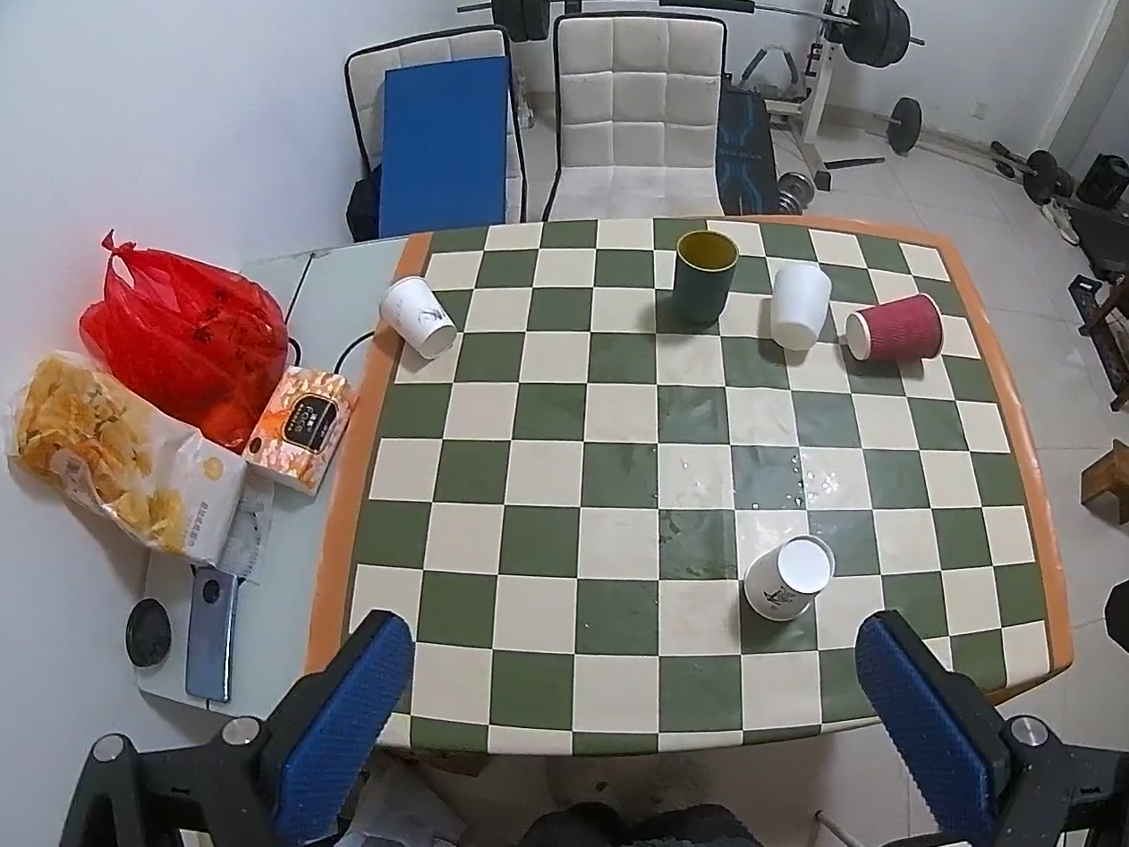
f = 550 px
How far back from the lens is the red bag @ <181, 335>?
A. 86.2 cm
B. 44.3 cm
B
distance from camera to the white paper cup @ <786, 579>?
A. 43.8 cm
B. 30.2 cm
A
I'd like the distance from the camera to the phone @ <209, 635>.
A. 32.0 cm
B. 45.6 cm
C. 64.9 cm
B
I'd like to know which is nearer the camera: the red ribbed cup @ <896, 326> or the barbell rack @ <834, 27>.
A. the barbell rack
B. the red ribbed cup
B
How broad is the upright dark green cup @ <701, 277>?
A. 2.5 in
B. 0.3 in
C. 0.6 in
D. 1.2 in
A
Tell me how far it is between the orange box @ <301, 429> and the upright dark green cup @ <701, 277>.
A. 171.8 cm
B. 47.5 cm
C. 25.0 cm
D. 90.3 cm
B
